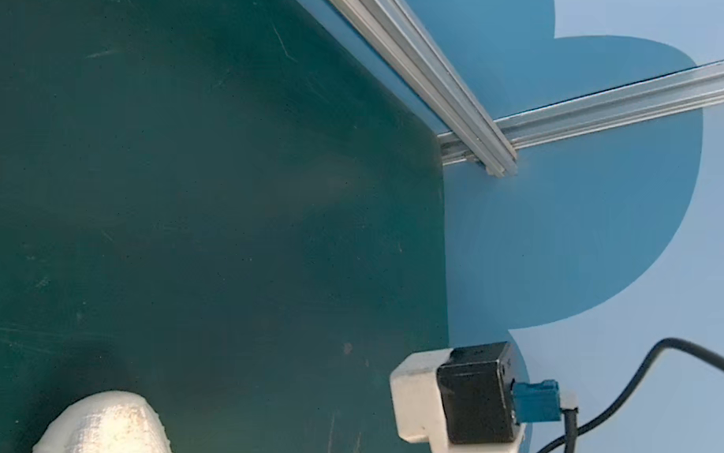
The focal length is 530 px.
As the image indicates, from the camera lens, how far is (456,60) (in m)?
0.62

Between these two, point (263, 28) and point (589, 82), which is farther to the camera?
point (589, 82)

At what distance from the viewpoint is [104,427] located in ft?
0.75

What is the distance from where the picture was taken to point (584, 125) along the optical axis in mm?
734

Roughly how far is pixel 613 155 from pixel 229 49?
538 millimetres

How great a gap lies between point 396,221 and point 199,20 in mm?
308

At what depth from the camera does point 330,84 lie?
517mm

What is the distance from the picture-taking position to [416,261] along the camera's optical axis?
0.66 metres

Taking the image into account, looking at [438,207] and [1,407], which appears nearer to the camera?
[1,407]

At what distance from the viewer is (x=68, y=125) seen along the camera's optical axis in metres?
0.27

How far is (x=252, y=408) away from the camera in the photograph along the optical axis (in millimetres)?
363

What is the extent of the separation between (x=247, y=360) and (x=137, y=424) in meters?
0.12

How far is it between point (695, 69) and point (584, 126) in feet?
0.42

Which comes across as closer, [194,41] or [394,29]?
[194,41]

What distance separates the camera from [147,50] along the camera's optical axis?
0.33 m

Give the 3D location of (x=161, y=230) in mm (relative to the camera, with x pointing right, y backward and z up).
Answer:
(-120, -315, -4)

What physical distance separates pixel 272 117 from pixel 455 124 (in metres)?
0.25

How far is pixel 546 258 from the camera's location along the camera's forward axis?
0.74m

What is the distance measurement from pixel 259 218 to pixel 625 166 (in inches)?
20.87

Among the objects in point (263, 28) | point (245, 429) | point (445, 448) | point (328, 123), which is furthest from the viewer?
point (328, 123)

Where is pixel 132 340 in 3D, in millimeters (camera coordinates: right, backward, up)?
(-128, -285, -60)

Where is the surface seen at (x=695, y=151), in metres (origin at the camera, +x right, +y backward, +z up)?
(0.411, -0.689, 0.080)

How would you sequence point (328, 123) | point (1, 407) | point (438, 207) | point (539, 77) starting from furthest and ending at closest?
point (438, 207) > point (539, 77) > point (328, 123) > point (1, 407)
